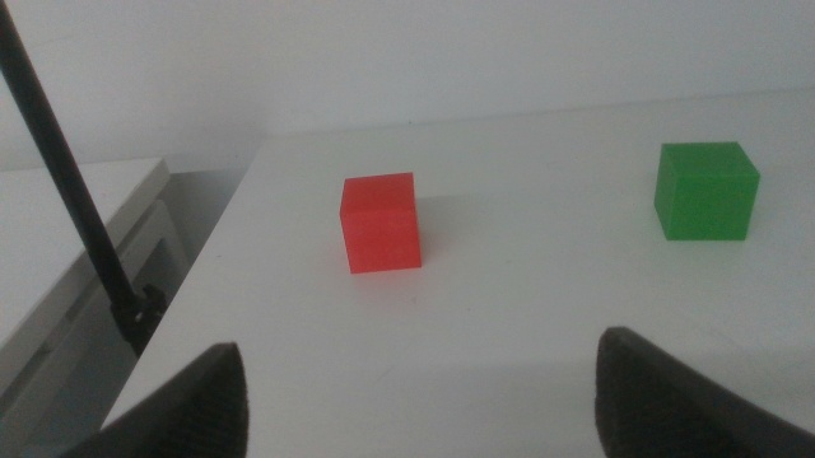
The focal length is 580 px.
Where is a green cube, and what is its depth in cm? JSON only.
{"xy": [707, 190], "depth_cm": 38.5}
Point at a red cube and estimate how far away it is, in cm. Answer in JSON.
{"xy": [383, 222], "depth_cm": 39.7}
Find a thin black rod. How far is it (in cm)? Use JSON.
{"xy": [70, 191], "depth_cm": 42.5}
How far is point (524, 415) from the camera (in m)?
0.293
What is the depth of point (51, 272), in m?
0.451
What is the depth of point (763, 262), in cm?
37.4
